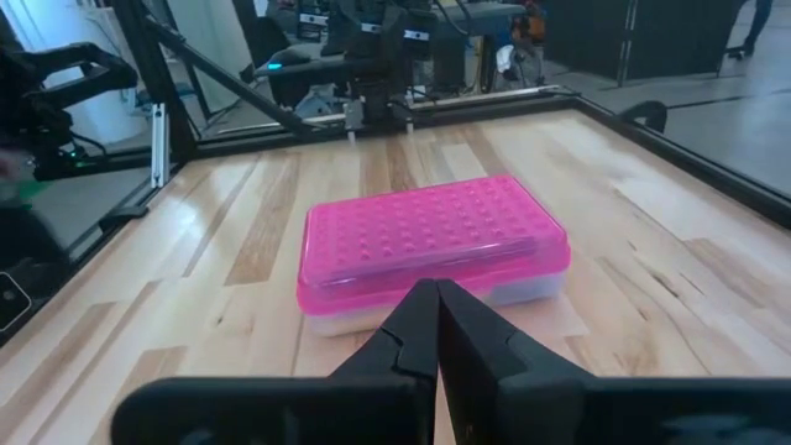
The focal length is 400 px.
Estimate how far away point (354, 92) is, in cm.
71.8
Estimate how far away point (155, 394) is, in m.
0.04
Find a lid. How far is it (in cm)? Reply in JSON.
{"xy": [467, 230], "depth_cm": 31.5}
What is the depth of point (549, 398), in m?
0.04
